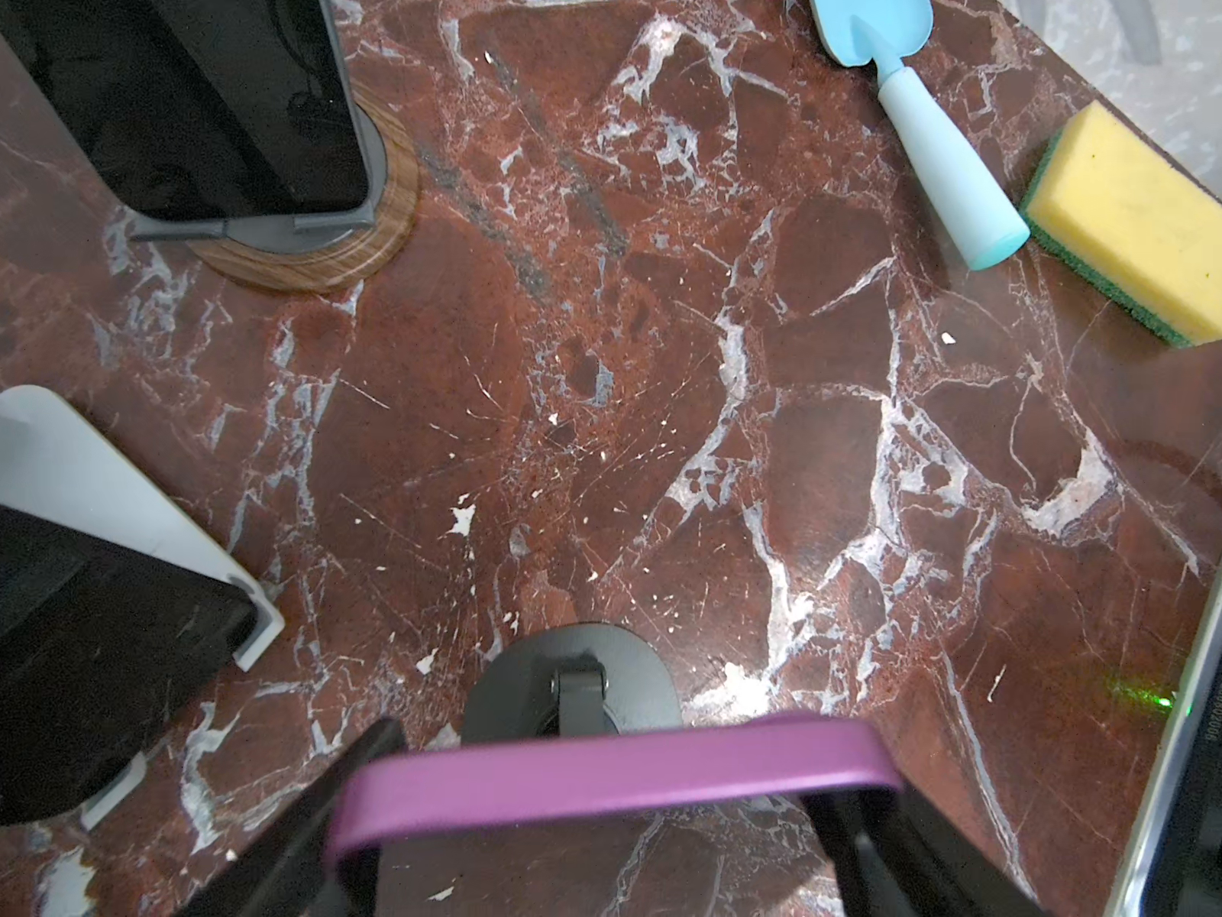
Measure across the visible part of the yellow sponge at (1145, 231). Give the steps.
Physical size ≈ 7.3 cm
Edge pixels: (1099, 288), (1189, 179)
Size in pixels = √((1189 - 1099)² + (288 - 179)²) = 141 px
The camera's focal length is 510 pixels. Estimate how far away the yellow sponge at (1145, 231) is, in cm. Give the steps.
Depth = focal length × physical size / size in pixels = 510 × 7.3 / 141 = 26.4 cm
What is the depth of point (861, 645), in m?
0.220
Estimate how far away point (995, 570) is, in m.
0.237
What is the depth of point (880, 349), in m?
0.247
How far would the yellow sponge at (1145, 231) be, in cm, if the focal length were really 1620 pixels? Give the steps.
Depth = focal length × physical size / size in pixels = 1620 × 7.3 / 141 = 83.9 cm
